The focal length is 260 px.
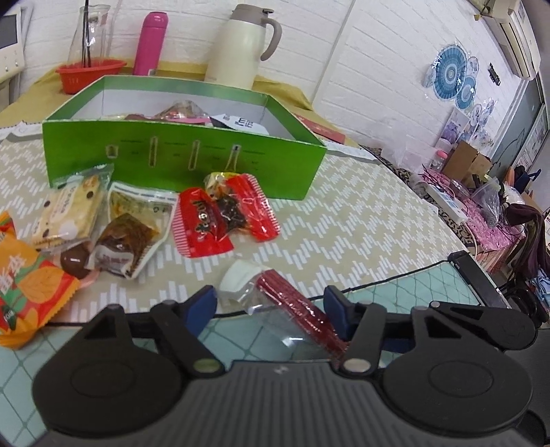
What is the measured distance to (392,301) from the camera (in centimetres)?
21.1

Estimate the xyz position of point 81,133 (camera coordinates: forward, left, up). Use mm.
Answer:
(149, 164, 77)

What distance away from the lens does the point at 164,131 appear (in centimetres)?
18.0

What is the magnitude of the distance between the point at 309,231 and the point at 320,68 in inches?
28.09

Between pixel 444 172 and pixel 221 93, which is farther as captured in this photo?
pixel 444 172

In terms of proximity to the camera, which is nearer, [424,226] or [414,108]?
[424,226]

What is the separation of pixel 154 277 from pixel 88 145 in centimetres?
12.6

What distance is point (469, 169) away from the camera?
1155mm

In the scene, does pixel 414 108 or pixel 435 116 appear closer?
pixel 414 108

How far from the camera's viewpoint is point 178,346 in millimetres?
65

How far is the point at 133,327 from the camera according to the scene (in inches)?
3.21

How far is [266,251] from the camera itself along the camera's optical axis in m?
0.21

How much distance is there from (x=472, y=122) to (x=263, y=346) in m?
1.78

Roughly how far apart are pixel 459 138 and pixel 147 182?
1.68 meters

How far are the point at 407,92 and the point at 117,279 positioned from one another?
1.17 m

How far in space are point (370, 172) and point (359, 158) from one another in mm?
61

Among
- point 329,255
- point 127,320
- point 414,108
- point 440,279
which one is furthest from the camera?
point 414,108

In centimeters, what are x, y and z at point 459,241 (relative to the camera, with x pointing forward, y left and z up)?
(37.6, -31.0, -2.4)

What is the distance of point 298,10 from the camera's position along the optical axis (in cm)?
55.0

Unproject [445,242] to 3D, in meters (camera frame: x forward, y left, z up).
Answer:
(0.352, -0.260, -0.023)

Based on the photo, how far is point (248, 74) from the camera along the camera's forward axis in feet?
1.81

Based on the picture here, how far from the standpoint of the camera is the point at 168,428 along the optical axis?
3.6 cm

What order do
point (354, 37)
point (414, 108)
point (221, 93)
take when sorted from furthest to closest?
point (414, 108) → point (354, 37) → point (221, 93)
